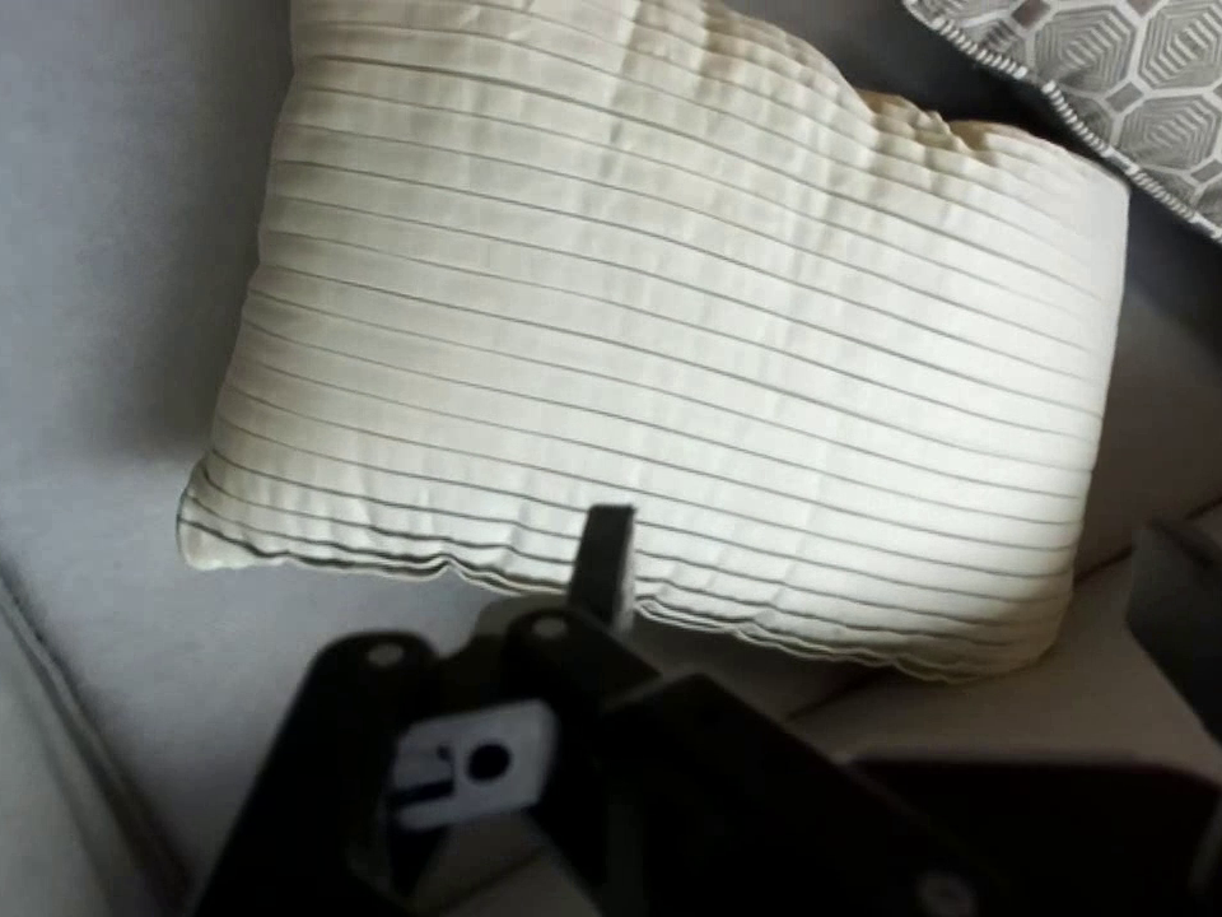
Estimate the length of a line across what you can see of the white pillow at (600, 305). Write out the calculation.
Actual size ≈ 36.6 cm
Endpoints: (262, 255), (1106, 381)
Apparent size = sqrt((1106 - 262)^2 + (381 - 255)^2) = 853 px
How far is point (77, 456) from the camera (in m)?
0.395
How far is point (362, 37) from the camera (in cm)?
32.9
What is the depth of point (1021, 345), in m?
0.404
